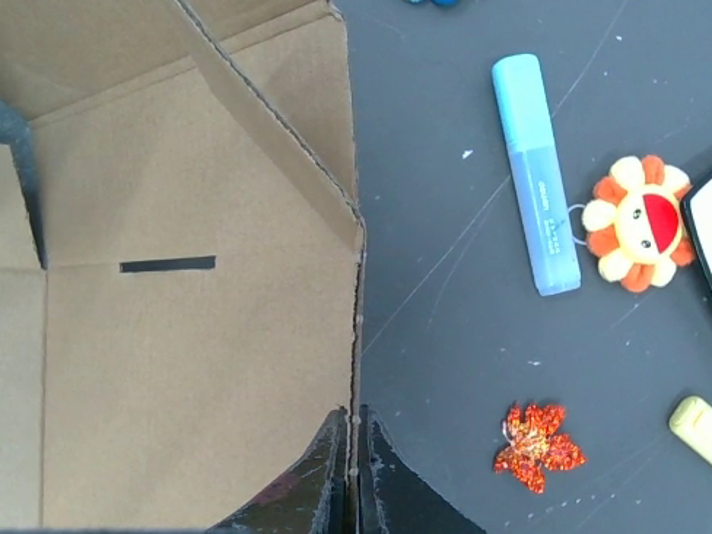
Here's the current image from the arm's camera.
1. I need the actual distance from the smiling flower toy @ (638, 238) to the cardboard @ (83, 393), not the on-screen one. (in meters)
0.27 m
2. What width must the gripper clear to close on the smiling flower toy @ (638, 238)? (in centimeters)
5 cm
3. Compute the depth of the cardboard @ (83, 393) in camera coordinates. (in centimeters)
24 cm
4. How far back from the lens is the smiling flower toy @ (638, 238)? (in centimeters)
28 cm
